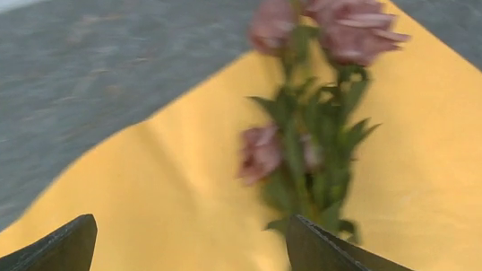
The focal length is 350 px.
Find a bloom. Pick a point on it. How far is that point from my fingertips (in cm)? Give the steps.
Where the fingertips would meet: pixel (190, 223), depth ≈ 14.9 cm
Bloom: pixel (272, 23), depth ≈ 29.1 cm
Forward = object depth − fingertip depth = 29.1 − 14.9 = 14.2 cm
Right of the fingertips ≈ 6.7 cm
Down from the fingertips ≈ -14.7 cm
Distance = √(forward² + right² + down²) = √(14.2² + 6.7² + (-14.7)²) = 21.5 cm
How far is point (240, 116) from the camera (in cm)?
31.0
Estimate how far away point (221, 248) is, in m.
0.275
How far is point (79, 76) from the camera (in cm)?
34.7
